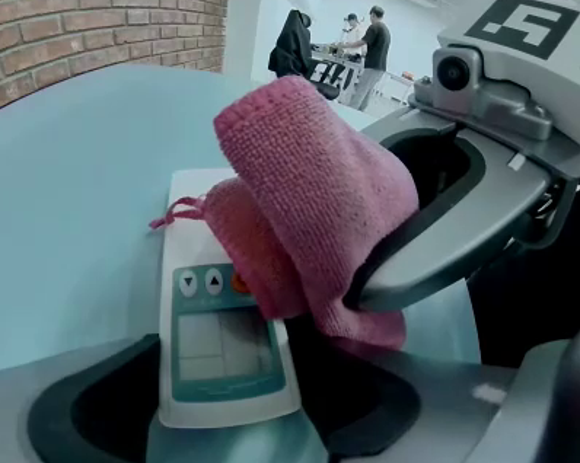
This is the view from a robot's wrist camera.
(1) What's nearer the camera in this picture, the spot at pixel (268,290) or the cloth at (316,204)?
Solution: the cloth at (316,204)
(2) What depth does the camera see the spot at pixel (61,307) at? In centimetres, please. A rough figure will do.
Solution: 8 cm
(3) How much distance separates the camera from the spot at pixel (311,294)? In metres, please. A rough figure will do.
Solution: 0.08 m
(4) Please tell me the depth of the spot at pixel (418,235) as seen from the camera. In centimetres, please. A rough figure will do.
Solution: 8 cm
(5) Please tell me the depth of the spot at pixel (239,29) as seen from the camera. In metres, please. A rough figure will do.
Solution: 0.98 m
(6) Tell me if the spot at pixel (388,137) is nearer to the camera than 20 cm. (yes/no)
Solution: yes
